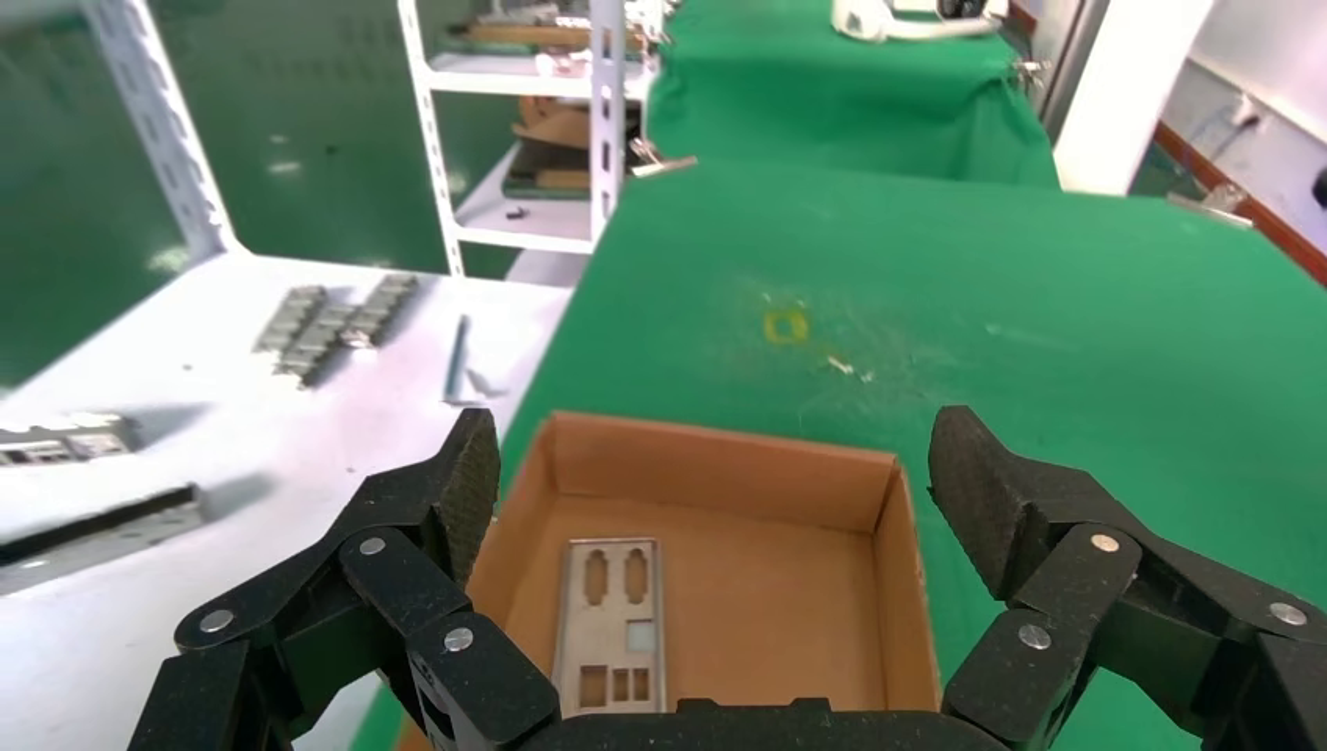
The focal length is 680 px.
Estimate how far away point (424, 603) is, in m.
0.093
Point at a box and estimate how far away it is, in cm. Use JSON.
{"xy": [776, 517], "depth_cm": 35.5}
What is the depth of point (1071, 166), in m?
1.684
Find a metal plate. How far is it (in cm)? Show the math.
Position in the image: (611, 629)
Edge pixels: (559, 629), (662, 625)
Apparent size = sqrt((662 - 559)**2 + (629 - 625)**2) = 103 px
True size ~ 4.6 cm
Depth = focal length * true size / apparent size = 680 * 4.6 / 103 = 30.4 cm
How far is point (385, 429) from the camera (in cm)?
56.5
